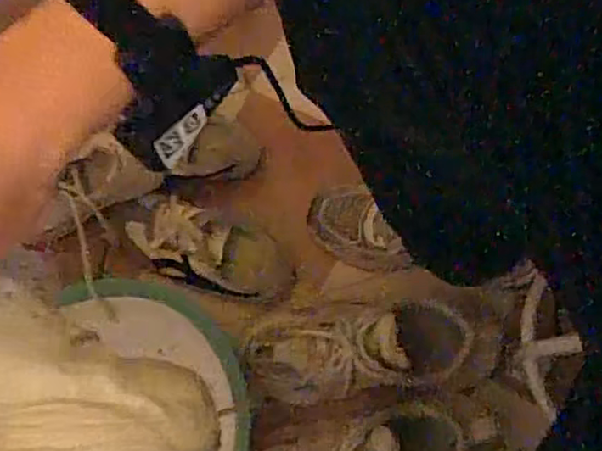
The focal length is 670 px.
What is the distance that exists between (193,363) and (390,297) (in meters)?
0.245

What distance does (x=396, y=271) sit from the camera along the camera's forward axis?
0.810m

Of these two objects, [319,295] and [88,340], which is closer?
[88,340]

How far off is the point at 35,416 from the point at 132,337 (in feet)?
1.498

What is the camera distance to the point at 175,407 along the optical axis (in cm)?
34.9

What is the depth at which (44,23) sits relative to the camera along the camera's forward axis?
30.2cm

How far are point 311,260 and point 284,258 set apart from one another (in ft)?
0.110

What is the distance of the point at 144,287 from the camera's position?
780 millimetres

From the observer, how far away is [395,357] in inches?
26.03

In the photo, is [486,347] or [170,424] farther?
[486,347]

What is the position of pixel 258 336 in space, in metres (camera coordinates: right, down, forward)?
(-0.047, 0.123, 0.739)

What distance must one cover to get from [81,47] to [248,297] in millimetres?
524

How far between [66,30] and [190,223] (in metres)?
0.491

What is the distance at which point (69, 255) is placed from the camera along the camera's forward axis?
2.514 ft

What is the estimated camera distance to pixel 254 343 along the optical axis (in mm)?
738

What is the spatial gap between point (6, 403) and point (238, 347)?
428mm

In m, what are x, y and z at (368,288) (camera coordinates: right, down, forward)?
(0.083, 0.077, 0.809)

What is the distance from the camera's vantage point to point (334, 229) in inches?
31.00

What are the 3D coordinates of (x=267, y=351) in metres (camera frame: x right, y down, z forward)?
(-0.037, 0.139, 0.735)

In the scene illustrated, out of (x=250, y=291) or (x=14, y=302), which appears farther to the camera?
(x=250, y=291)

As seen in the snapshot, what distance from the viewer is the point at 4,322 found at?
13.24 inches

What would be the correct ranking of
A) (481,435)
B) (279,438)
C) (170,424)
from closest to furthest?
1. (170,424)
2. (481,435)
3. (279,438)

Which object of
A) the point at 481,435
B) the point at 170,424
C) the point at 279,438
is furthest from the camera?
the point at 279,438
